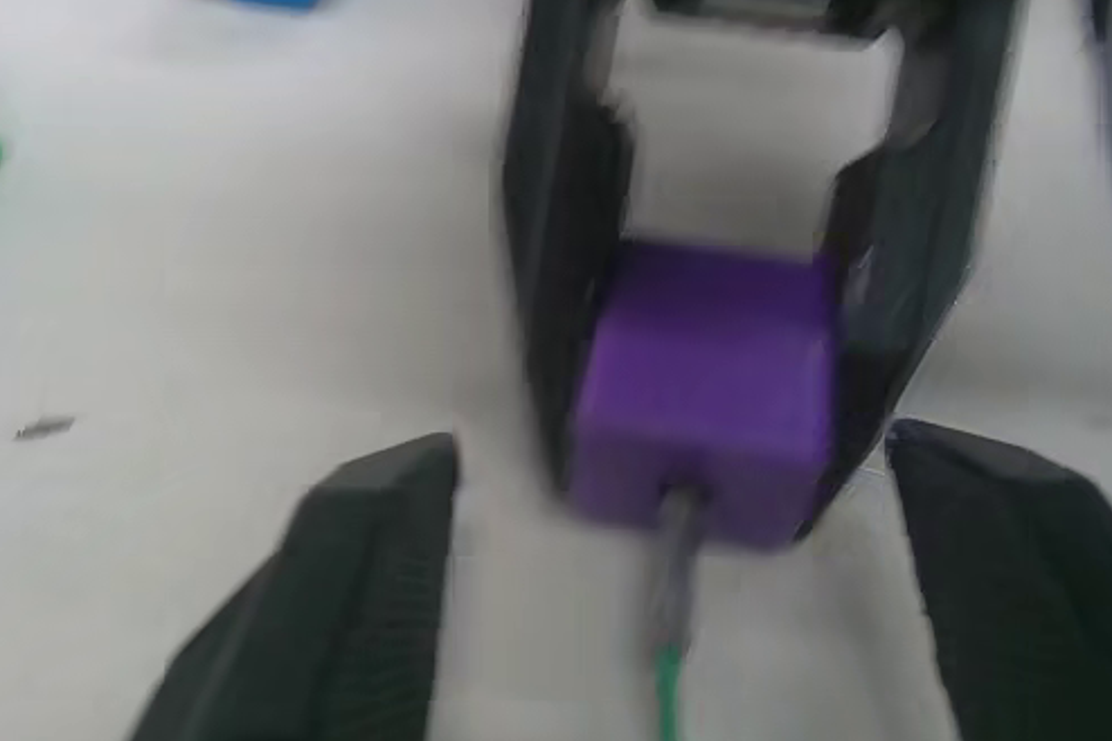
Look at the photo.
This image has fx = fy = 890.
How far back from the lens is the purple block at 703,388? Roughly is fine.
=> approx. 11 centimetres
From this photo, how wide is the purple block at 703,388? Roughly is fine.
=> approx. 3 centimetres
